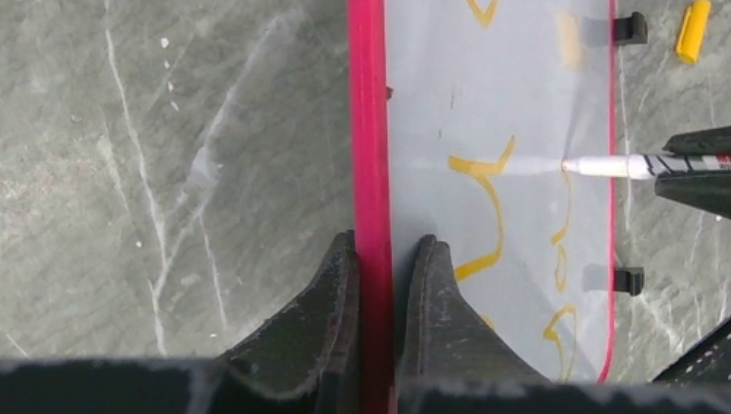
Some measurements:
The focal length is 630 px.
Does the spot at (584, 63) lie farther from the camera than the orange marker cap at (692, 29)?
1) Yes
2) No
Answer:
2)
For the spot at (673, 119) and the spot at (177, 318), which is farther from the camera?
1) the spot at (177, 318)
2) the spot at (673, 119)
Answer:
2)
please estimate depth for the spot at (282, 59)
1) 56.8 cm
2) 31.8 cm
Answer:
2)
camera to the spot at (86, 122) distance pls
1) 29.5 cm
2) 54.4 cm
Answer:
1)
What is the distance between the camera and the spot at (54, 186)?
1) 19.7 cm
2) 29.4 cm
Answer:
2)
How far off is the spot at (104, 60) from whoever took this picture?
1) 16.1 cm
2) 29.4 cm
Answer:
2)
